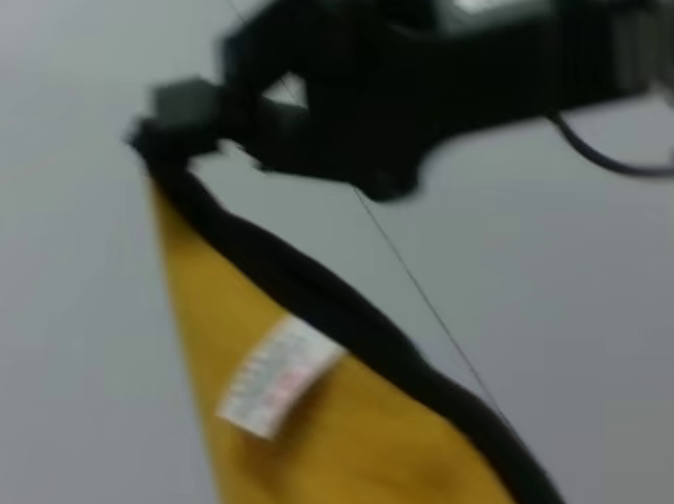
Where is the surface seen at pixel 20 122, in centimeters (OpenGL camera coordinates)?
(-16.1, 6.6, -59.5)

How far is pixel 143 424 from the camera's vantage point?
0.53 m

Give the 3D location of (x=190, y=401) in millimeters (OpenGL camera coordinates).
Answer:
(-66, -68, -540)

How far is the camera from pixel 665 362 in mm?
651

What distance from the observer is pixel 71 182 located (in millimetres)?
585

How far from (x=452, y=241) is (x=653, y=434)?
5.43 inches

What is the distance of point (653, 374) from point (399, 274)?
140 millimetres

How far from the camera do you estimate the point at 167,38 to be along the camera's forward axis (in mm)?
665

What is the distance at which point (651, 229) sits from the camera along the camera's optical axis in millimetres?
707

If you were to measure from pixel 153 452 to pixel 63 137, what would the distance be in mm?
177

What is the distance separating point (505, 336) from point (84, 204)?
0.23 m

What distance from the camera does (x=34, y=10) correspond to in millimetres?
640

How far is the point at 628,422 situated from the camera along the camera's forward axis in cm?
61.9

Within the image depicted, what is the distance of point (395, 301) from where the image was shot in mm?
614

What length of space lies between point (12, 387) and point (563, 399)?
27.3cm

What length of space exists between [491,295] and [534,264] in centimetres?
3.8

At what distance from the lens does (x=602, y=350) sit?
641 mm

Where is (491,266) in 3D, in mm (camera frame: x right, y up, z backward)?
(82, -8, -650)
